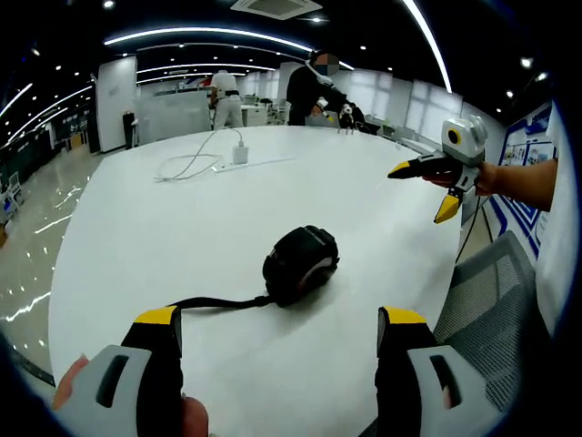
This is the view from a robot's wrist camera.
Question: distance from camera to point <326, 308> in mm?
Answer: 215 millimetres

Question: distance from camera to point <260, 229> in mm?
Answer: 318 millimetres

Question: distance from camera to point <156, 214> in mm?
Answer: 317 millimetres

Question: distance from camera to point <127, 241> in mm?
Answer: 249 millimetres

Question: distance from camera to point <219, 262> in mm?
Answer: 253 millimetres

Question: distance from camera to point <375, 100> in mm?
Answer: 4571 millimetres

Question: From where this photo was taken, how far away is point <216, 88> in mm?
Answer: 2267 millimetres

